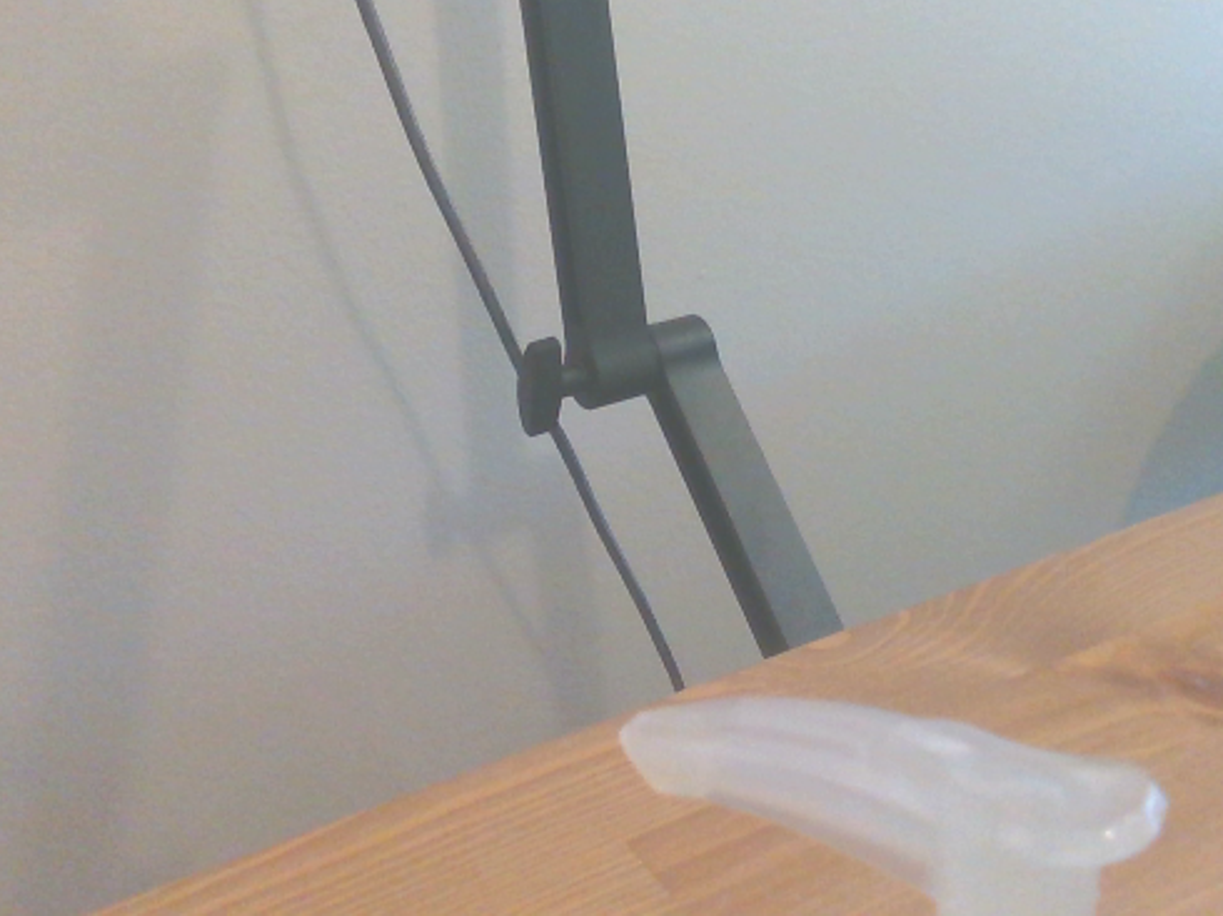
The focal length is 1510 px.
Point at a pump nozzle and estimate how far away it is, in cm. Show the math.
Location: (897, 792)
Edges: (621, 739), (1123, 860)
Span in the image = sqrt((1123 - 621)**2 + (860 - 739)**2) = 516 px
True span ~ 12.1 cm
Depth = focal length * true span / span in the image = 1510 * 12.1 / 516 = 35.4 cm
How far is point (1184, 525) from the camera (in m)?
0.501
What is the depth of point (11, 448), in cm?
60.8
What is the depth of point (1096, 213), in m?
0.863
